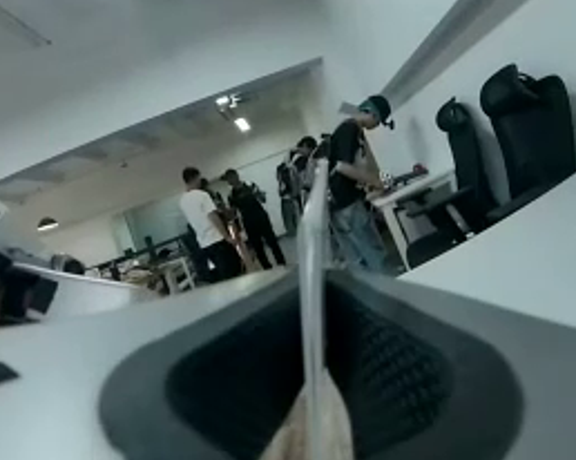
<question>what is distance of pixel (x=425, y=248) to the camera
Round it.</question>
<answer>Estimated at 1.9 m.</answer>
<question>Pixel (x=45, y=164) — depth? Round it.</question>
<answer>Somewhere near 3.0 m.</answer>
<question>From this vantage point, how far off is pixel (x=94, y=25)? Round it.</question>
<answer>It's about 2.6 m away.</answer>
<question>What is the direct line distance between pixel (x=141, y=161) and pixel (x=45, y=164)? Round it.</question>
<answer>Estimated: 1.4 m.</answer>
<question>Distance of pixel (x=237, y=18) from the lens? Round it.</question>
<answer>Close to 2.6 m.</answer>
